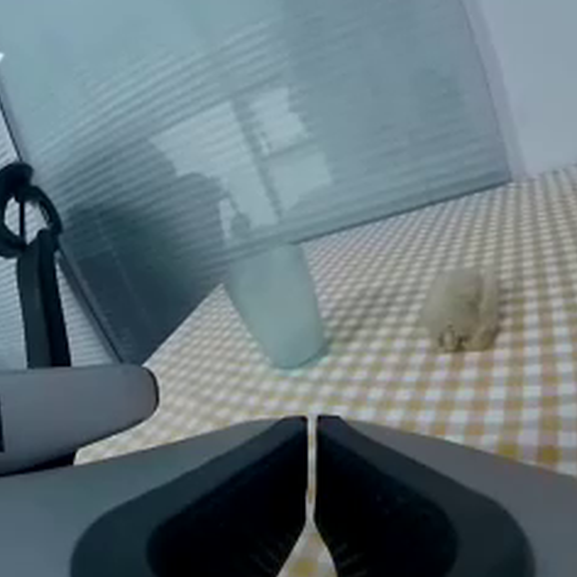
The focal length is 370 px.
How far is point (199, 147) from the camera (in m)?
0.734
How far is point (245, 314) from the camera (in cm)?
31.5
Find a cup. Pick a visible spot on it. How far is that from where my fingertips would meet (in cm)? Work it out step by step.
Where the fingertips would meet: at (287, 411), depth ≈ 10.7 cm
Cup: at (279, 299), depth ≈ 29.7 cm
Ahead = object depth - fingertip depth = 29.7 - 10.7 = 19.0 cm
Right of the fingertips ≈ -1.8 cm
Down from the fingertips ≈ -0.3 cm
Total distance = √(ahead² + right² + down²) = √(19.0² + (-1.8)² + (-0.3)²) = 19.1 cm
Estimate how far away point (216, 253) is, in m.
0.807
